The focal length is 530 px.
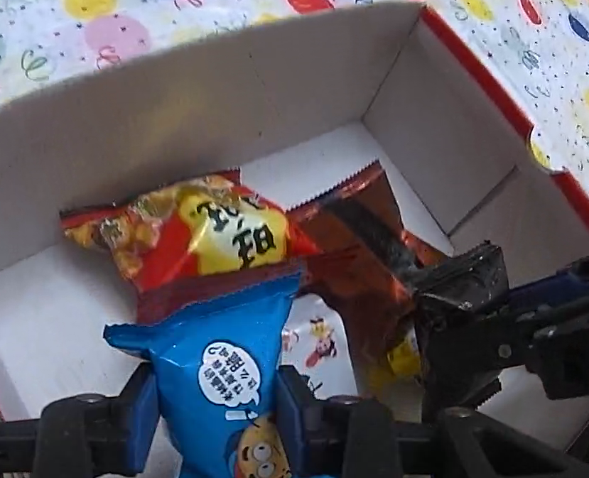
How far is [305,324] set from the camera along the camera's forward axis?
0.240m

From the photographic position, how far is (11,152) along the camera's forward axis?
0.185m

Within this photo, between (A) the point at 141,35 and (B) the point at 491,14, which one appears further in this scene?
(B) the point at 491,14

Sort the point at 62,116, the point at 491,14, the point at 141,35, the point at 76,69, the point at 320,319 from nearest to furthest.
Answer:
1. the point at 62,116
2. the point at 320,319
3. the point at 76,69
4. the point at 141,35
5. the point at 491,14

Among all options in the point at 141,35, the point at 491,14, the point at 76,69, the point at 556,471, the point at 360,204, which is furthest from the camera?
the point at 491,14

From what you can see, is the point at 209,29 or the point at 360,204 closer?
the point at 360,204

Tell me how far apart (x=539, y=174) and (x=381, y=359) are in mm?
129

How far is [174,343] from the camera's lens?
0.473 feet

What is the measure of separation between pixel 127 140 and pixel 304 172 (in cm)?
12.8

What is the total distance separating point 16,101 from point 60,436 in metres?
0.136

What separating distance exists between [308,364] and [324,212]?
8.2 cm

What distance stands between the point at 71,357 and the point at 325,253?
133mm

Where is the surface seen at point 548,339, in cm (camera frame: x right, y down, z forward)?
(7.0, 2.7, 13.1)

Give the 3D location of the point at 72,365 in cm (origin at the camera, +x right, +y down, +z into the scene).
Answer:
(-10.6, 6.1, 23.4)

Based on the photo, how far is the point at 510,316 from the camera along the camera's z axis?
0.172 meters

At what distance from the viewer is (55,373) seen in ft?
0.755

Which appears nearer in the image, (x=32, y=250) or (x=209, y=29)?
(x=32, y=250)

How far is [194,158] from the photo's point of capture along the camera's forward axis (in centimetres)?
27.7

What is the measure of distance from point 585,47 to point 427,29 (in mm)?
414

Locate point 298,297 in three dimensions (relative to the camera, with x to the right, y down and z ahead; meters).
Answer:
(0.002, 0.028, 0.254)

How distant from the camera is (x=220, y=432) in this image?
0.141m

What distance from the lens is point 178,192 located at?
0.734 feet

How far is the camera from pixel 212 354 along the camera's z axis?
0.482 ft
